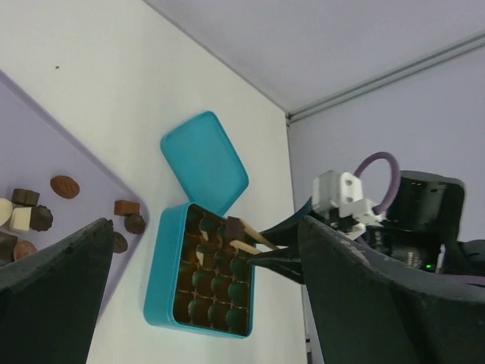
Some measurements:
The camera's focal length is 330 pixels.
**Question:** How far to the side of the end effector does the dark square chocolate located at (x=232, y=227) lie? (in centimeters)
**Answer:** right: 3.2 centimetres

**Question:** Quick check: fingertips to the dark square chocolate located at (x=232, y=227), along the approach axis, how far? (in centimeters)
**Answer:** 12.9 centimetres

